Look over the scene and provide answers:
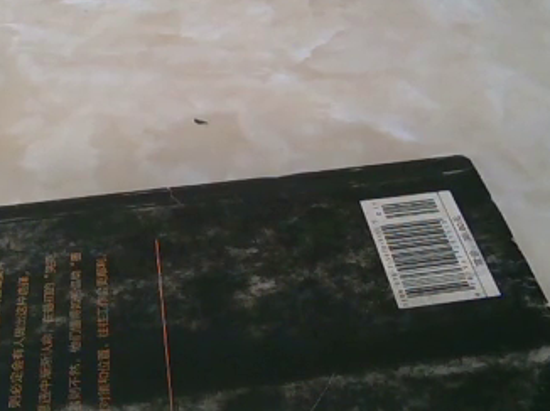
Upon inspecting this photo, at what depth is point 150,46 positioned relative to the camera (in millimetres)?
274

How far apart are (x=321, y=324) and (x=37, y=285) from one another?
7.9 centimetres

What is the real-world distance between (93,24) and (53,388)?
0.568 ft

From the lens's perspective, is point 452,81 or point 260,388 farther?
point 452,81

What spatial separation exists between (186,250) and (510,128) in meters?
0.135

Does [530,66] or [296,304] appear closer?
[296,304]

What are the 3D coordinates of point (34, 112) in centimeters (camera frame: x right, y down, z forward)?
(-9.3, -3.6, 24.7)

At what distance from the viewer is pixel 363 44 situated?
28.1 centimetres

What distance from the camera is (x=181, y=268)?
190 millimetres

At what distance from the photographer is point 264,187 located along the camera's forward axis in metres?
0.211

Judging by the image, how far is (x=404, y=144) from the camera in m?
0.246

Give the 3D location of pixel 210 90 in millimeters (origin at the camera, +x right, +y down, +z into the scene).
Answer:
(-26, -46, 259)

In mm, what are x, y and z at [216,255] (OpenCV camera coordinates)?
(-17, 14, 194)

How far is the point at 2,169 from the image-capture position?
0.228 metres

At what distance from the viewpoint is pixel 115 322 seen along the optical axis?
17.8cm

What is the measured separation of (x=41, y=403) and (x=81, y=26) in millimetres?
176

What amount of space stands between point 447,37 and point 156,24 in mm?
126

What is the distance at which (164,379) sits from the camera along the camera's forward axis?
16.9 centimetres

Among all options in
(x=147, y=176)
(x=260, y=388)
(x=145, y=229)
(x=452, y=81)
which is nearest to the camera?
(x=260, y=388)

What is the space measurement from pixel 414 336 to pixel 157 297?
69 millimetres

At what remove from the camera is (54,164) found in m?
0.231

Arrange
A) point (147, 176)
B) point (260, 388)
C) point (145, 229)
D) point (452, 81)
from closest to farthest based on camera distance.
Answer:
point (260, 388), point (145, 229), point (147, 176), point (452, 81)

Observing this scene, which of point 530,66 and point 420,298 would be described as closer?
point 420,298
